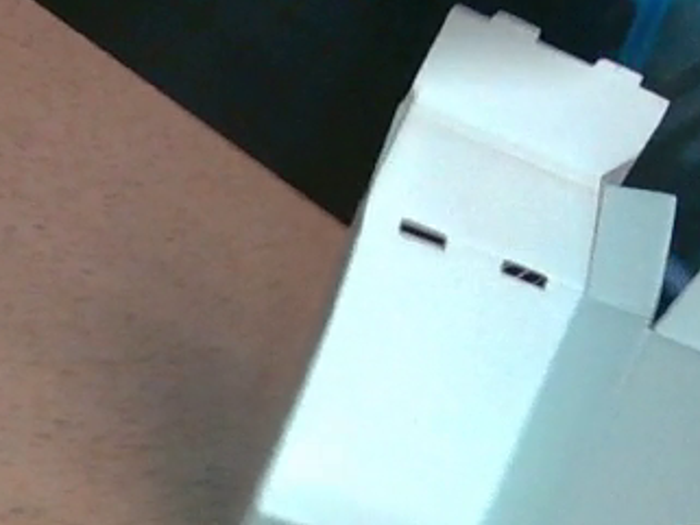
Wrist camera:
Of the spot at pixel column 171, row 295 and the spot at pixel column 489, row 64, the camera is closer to the spot at pixel column 489, row 64.
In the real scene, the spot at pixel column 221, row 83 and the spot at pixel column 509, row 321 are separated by 28.4 centimeters, point to point.
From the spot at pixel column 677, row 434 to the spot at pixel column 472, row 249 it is 9.0 centimeters.
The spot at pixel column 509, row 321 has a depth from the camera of 32.6 centimeters.
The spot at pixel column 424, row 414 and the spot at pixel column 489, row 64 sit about 12.9 centimeters from each other.
